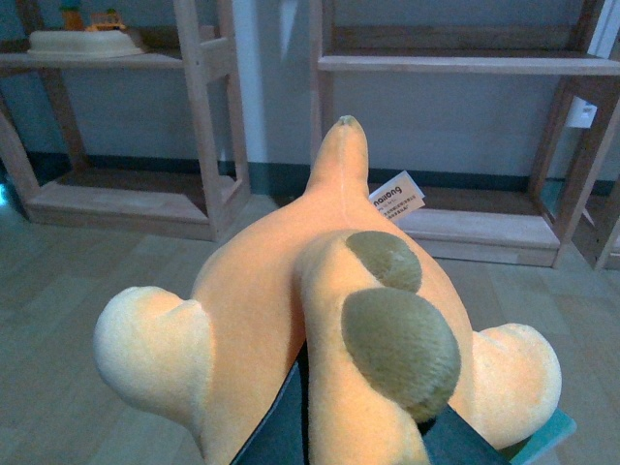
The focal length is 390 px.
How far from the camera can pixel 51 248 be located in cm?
105.9

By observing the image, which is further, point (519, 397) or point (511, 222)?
point (511, 222)

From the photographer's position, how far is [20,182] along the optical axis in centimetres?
114.3

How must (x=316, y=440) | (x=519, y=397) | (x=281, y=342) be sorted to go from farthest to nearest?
(x=519, y=397) → (x=281, y=342) → (x=316, y=440)

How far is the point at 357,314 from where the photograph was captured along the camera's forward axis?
66 millimetres

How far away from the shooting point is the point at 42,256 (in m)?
1.030

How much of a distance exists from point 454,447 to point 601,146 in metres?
1.085

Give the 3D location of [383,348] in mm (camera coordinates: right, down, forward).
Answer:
(12, 18, 61)

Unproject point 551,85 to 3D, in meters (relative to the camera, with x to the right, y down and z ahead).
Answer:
(0.688, -0.428, 1.084)

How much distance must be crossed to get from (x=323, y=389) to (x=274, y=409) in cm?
1.2

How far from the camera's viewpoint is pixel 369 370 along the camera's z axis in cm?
6.1

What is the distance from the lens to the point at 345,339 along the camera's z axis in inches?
2.57

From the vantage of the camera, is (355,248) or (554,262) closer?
(355,248)

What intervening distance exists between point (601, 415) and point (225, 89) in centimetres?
118.0

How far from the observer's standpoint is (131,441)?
607mm

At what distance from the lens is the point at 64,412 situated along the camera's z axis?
0.651 m

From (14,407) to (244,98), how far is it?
0.950 meters
